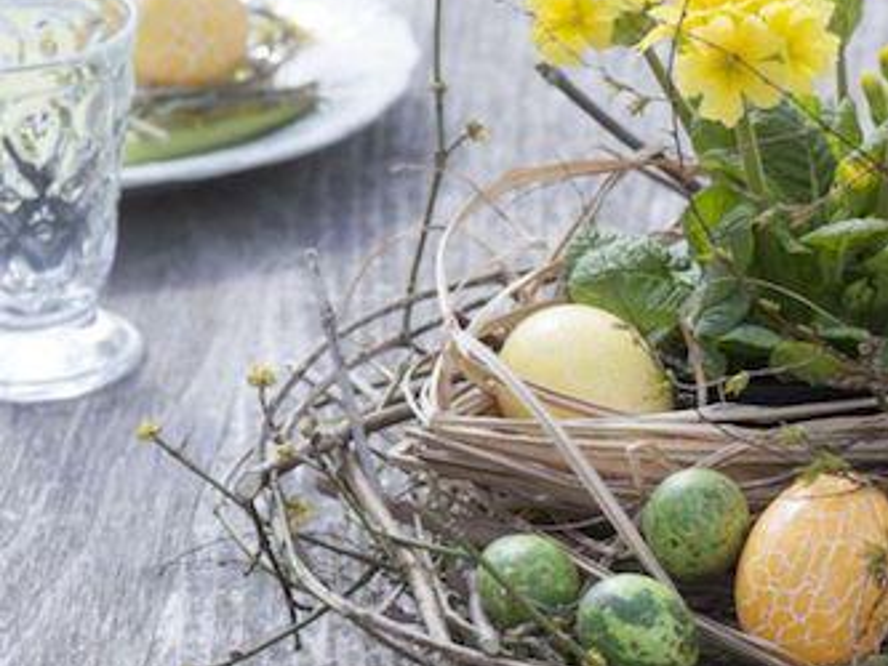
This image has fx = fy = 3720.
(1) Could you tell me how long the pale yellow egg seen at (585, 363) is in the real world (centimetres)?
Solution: Around 4.8 centimetres.
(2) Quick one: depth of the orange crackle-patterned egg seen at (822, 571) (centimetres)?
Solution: Around 98.2 centimetres.
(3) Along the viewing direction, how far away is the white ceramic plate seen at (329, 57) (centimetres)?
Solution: Around 140.8 centimetres.
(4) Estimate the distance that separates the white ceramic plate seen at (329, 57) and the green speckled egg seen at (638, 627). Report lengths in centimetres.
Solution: Around 49.5 centimetres.
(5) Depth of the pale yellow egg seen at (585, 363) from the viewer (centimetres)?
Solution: Around 105.2 centimetres.
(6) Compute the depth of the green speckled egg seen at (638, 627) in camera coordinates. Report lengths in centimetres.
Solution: Around 97.1 centimetres.
